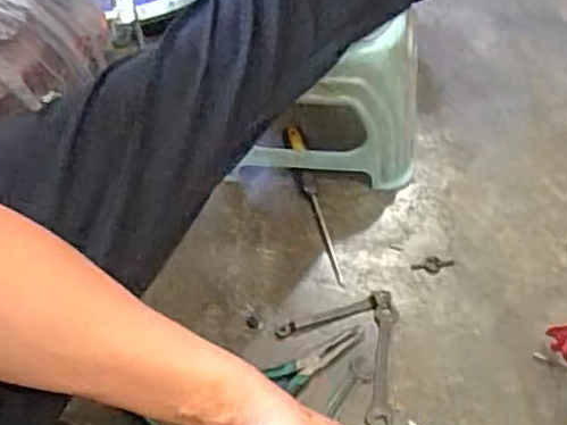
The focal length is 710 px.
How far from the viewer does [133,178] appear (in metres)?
0.57

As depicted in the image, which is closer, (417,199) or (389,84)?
(389,84)

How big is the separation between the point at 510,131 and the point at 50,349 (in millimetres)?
757

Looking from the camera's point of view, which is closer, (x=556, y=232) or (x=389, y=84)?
(x=389, y=84)

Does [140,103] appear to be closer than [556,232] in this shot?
Yes

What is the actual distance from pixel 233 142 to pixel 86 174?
0.13 meters

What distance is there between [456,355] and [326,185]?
268 mm

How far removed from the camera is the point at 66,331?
15.47 inches

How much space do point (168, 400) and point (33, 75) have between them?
40.2cm

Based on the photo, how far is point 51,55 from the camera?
696 millimetres

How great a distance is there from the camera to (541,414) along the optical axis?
30.68 inches

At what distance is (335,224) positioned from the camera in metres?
0.90

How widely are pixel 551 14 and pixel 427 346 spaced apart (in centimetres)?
56.9

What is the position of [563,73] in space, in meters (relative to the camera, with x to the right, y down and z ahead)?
(0.402, -0.200, 1.020)

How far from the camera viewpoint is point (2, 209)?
394mm

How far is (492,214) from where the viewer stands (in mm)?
900

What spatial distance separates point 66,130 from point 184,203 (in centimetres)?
10.8

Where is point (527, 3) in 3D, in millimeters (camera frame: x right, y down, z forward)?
(370, -315, 1076)

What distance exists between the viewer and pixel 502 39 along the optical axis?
104.8 cm

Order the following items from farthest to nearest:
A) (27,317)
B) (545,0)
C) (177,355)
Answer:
(545,0) > (177,355) > (27,317)

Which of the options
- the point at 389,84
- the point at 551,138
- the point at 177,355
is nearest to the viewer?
the point at 177,355

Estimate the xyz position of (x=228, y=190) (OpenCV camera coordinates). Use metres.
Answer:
(-0.070, -0.028, 0.913)

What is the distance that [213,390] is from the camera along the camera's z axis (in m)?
0.43
